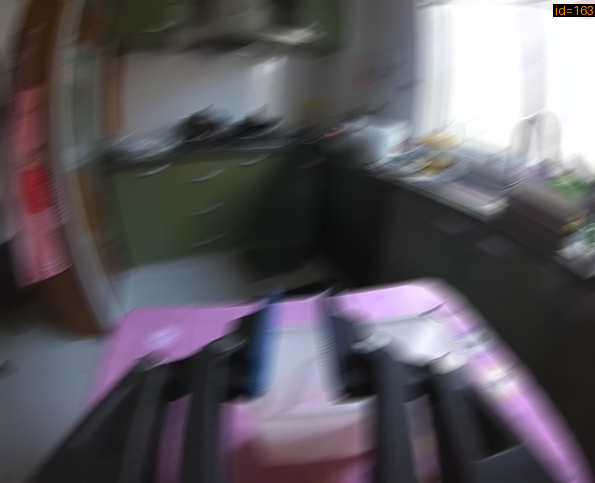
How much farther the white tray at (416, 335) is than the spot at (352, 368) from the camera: 8.7 centimetres.
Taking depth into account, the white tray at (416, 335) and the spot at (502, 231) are 72.2 centimetres apart.
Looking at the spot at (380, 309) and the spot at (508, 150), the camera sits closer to the spot at (380, 309).
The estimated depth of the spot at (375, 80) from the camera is 155.4 centimetres.
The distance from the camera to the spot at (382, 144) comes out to 120.7 centimetres.
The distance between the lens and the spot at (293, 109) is 208.8 centimetres.
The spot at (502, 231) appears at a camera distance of 61.0 centimetres.
